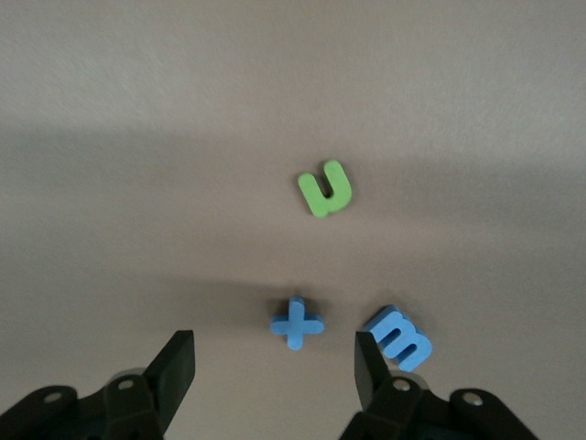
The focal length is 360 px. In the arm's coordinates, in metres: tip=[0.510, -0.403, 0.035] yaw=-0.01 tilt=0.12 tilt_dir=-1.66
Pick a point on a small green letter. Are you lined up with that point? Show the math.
Small green letter: pixel (322, 205)
Where the gripper would land: (277, 324)
Offset right in the image: about 0.025 m
Offset up in the image: about 0.066 m
Image right, in the arm's axes = (cos(yaw), sin(yaw)) = (cos(-0.01), sin(-0.01)) = (1.000, -0.010)
Image up, in the arm's axes = (-sin(yaw), cos(yaw)) = (0.010, 1.000)
Move = offset right * image right + offset up * image up = 0.025 * (1.000, -0.010) + 0.066 * (0.010, 1.000) = (0.026, 0.066) m
New position = tip + move = (0.510, -0.403) + (0.026, 0.066) = (0.536, -0.337) m
Length of the move = sqrt(0.026^2 + 0.066^2) = 0.071 m
Lined up (within 0.02 m)? 0.071 >= 0.02, so no
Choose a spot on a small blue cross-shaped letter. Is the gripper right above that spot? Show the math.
Small blue cross-shaped letter: pixel (296, 324)
Where the gripper would land: (277, 324)
Offset right in the image: about 0.010 m
Offset up in the image: about 0.000 m
Image right, in the arm's axes = (cos(yaw), sin(yaw)) = (cos(-0.01), sin(-0.01)) = (1.000, -0.010)
Image up, in the arm's axes = (-sin(yaw), cos(yaw)) = (0.010, 1.000)
Move = offset right * image right + offset up * image up = 0.010 * (1.000, -0.010) + 0.000 * (0.010, 1.000) = (0.010, 0.000) m
New position = tip + move = (0.510, -0.403) + (0.010, 0.000) = (0.520, -0.403) m
Length of the move = sqrt(0.010^2 + 0.000^2) = 0.010 m
Lined up (within 0.02 m)? 0.010 < 0.02, so yes
